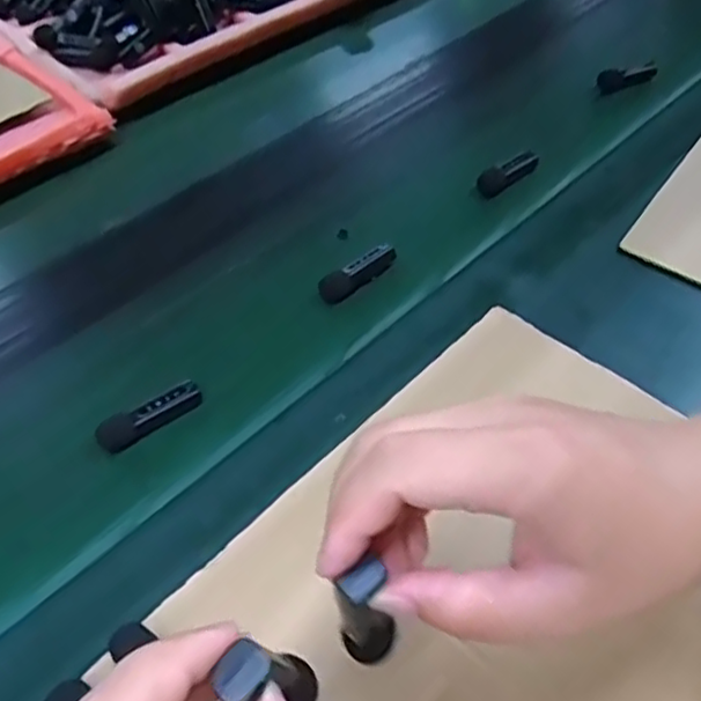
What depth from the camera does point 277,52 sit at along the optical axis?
30.96 inches

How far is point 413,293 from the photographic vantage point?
518 millimetres

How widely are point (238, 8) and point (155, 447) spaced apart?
52.7 centimetres

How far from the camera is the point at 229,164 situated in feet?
2.624

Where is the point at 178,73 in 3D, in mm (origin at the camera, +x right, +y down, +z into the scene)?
(-170, -274, 719)

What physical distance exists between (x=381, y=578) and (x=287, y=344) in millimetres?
313

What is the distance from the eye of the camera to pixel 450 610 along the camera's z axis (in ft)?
0.699

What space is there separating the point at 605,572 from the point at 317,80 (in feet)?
2.401

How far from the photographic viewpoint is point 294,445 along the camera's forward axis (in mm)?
436

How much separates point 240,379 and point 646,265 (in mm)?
301

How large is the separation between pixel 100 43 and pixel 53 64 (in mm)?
52

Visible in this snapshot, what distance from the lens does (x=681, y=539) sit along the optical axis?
0.210 m

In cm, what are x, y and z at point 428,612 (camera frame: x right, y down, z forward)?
(2.3, 7.8, 21.5)

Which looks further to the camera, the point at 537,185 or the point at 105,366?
the point at 537,185

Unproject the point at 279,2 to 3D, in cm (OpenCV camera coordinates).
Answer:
(-7.7, -37.8, 79.2)

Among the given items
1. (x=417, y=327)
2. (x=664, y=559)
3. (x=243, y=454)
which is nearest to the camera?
(x=664, y=559)

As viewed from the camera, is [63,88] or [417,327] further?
[63,88]

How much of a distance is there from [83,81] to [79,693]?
565mm

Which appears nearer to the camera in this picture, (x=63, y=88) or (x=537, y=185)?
(x=63, y=88)

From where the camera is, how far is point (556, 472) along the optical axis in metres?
0.202

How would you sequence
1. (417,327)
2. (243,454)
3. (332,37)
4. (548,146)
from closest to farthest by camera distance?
1. (243,454)
2. (417,327)
3. (332,37)
4. (548,146)

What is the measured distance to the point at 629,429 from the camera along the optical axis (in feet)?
0.753

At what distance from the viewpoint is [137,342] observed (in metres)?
0.678
